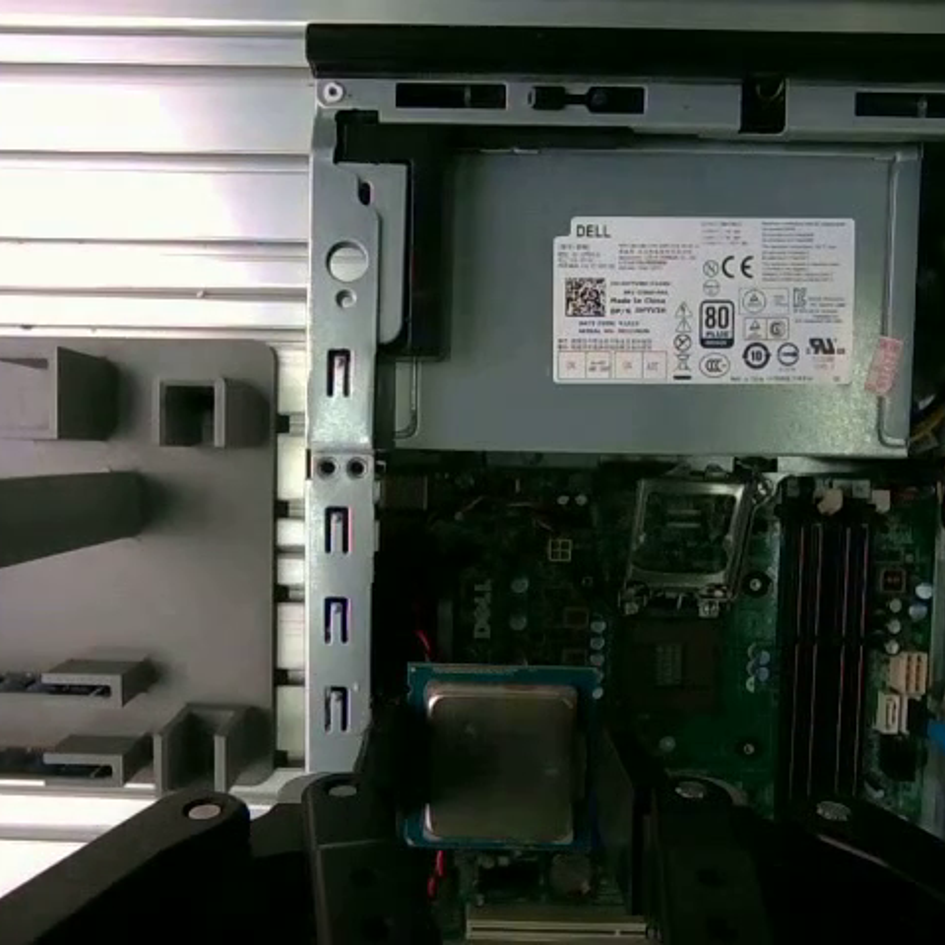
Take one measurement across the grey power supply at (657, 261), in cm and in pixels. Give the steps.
Actual size ≈ 7.8 cm
Edge pixels: (655, 451), (659, 144)
Size in the image = √((659 - 655)² + (451 - 144)²) = 307 px
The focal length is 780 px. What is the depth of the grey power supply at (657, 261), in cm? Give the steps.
Depth = focal length · actual size / size in the image = 780 · 7.8 / 307 = 19.8 cm
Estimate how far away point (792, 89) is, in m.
0.19
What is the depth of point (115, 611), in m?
0.36
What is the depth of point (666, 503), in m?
0.34
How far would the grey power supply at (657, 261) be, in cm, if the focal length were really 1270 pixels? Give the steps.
Depth = focal length · actual size / size in the image = 1270 · 7.8 / 307 = 32.3 cm
